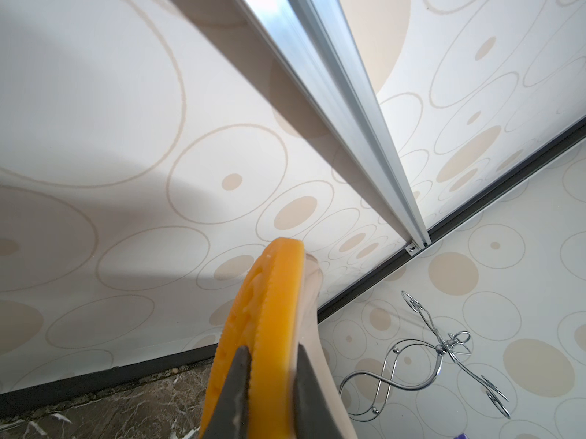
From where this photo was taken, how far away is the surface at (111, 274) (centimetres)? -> Approximately 21.1 cm.
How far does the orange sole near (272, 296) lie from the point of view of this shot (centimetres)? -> Its depth is about 8.6 cm.
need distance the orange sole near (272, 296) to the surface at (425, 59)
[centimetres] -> The distance is about 22.2 cm.
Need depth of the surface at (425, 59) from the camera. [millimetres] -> The surface at (425, 59) sits about 210 mm away.
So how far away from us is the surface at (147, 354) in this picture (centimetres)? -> Maybe 37.1 cm.
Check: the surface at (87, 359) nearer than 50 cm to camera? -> Yes.
